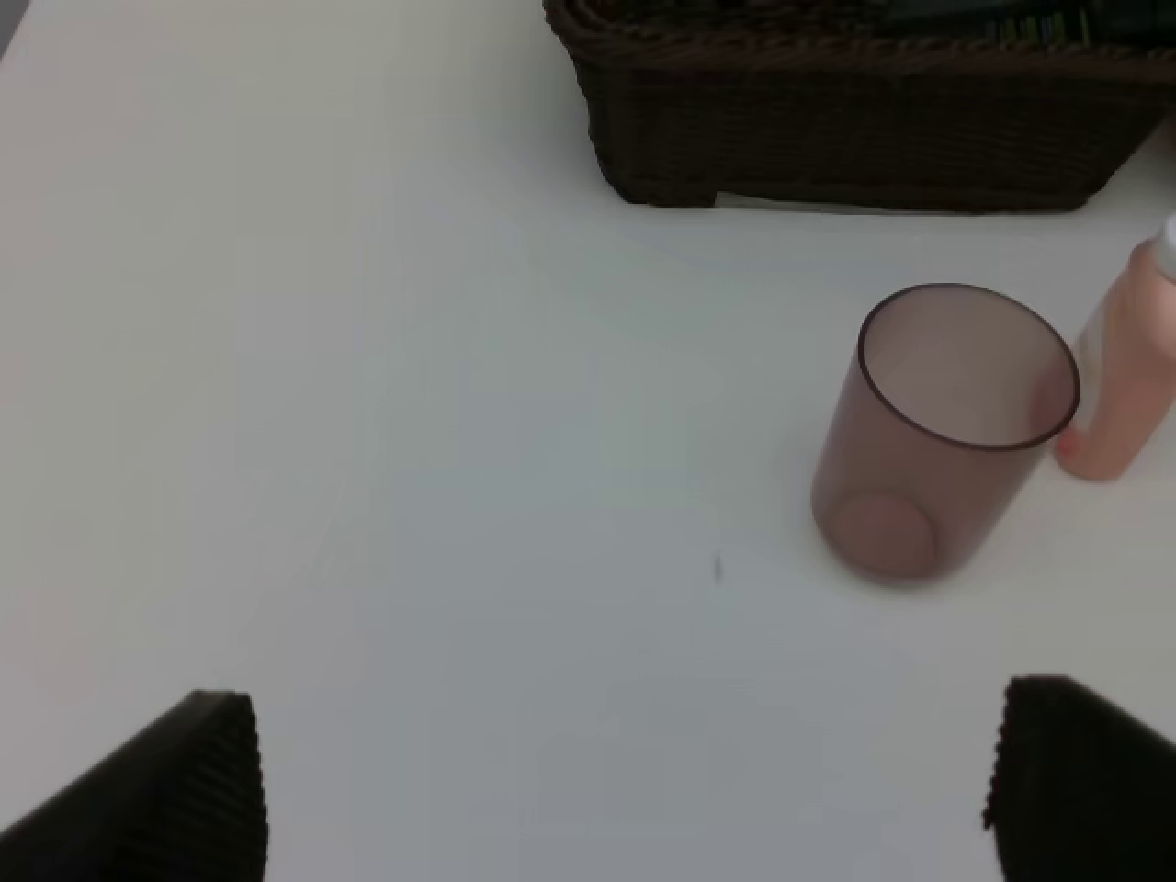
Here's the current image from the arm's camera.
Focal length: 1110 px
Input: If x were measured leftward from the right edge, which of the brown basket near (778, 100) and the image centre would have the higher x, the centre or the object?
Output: The centre
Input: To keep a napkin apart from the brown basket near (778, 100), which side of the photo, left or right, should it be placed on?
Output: Left
